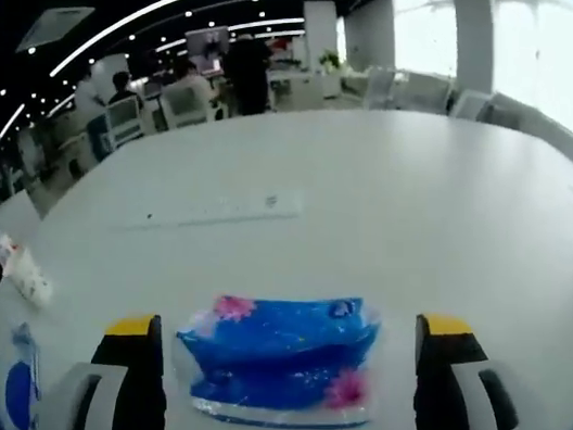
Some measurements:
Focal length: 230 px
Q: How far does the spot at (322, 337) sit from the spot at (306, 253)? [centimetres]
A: 11.4 centimetres.
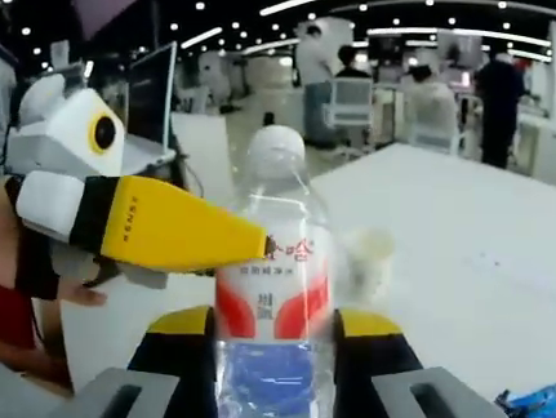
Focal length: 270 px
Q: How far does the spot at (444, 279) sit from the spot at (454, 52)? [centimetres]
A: 310.3 centimetres.
